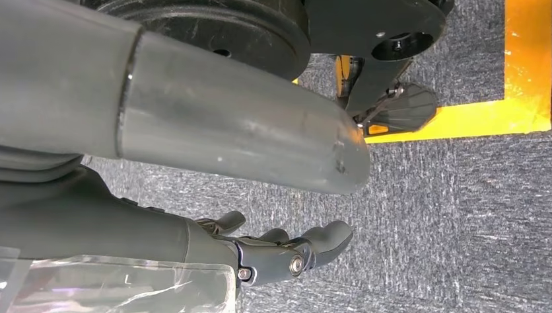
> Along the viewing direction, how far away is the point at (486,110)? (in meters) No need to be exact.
0.61 meters.
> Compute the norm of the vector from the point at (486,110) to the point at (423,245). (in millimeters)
330 millimeters.
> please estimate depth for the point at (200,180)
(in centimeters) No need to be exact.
107 centimeters.
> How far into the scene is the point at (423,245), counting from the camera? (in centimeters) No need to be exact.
66 centimeters.
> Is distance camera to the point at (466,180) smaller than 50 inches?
Yep.
